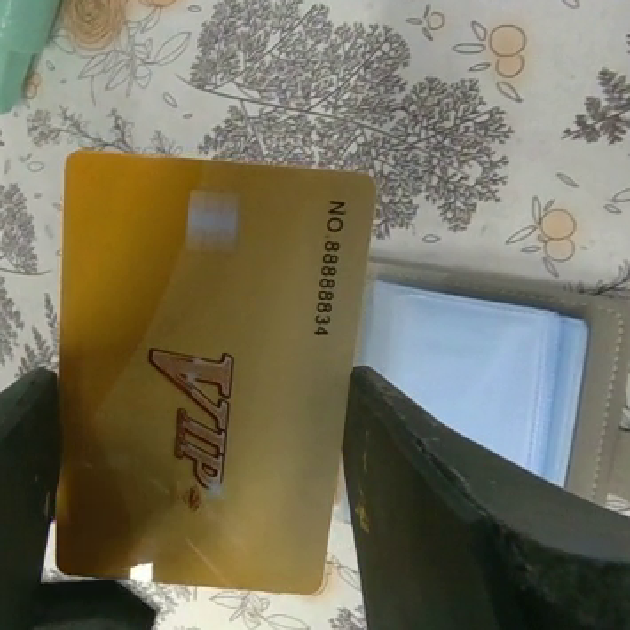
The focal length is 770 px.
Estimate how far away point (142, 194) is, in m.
0.129
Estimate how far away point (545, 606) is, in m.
0.058
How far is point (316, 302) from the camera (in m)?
0.131
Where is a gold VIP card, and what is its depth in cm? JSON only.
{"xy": [212, 245], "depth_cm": 13.0}
